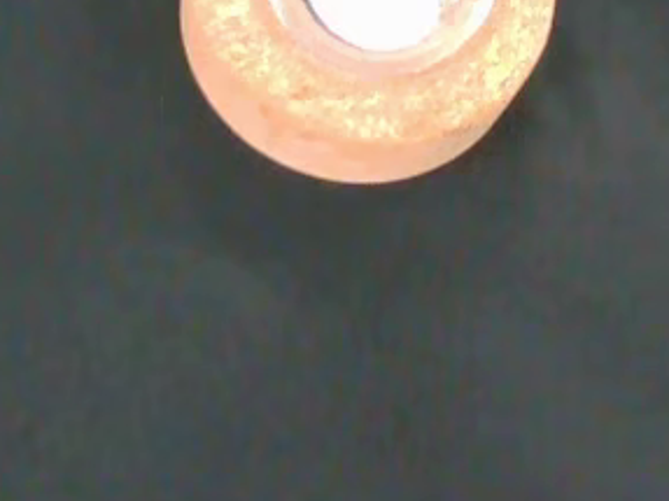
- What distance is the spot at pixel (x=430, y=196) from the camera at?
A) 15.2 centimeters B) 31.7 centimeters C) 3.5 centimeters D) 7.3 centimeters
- B)
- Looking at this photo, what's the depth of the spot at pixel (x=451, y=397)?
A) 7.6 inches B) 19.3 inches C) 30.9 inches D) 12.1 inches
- D)
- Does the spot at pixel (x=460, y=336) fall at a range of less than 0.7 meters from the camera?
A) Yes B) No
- A)
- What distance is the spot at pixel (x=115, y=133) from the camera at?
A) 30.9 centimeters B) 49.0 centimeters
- A)
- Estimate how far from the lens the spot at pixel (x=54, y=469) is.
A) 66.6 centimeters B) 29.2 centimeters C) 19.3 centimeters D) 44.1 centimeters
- B)
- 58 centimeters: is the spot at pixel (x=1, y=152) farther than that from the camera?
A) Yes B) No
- B)
